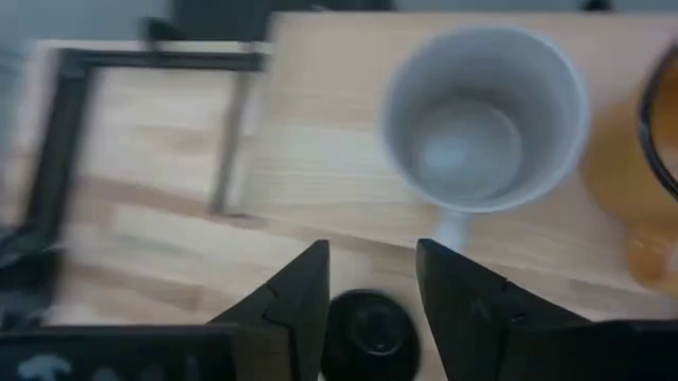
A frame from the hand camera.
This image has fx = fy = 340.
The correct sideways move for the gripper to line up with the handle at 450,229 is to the right.
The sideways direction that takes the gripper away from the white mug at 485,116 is left.
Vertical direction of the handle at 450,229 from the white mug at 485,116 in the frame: down
